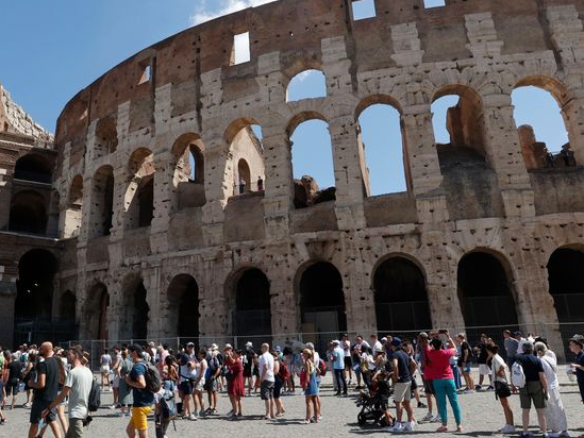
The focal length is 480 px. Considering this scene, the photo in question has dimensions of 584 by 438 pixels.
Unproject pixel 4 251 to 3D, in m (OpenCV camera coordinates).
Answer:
(-13.01, 1.47, 19.95)

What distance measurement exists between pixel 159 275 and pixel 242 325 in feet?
12.9

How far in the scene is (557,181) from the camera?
1674 centimetres

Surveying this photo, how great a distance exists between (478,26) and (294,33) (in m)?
6.68

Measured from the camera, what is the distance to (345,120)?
17.7 m

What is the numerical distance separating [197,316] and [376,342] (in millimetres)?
10645

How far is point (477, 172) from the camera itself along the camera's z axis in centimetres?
1697

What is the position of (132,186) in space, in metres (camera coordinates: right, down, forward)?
(-7.18, -1.45, 20.51)

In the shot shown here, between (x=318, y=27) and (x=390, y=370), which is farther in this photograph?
(x=318, y=27)

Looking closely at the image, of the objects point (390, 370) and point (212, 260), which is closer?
point (390, 370)

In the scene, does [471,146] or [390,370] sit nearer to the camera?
[390,370]

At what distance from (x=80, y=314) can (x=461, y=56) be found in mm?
18174

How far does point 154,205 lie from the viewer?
18987 millimetres

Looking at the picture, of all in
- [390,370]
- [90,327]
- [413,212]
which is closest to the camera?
[390,370]

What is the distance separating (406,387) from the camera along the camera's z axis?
7.72 meters

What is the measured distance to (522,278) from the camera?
51.5 feet

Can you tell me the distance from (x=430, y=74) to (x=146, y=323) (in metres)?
15.1

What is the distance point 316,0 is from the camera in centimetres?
1950

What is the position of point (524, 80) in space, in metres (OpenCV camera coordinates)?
(7.90, -4.80, 17.91)

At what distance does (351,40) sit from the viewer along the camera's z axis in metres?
18.8

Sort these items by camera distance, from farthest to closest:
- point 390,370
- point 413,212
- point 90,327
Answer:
point 90,327
point 413,212
point 390,370

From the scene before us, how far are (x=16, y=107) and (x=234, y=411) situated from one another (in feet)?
129

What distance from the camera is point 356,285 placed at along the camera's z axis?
15884mm
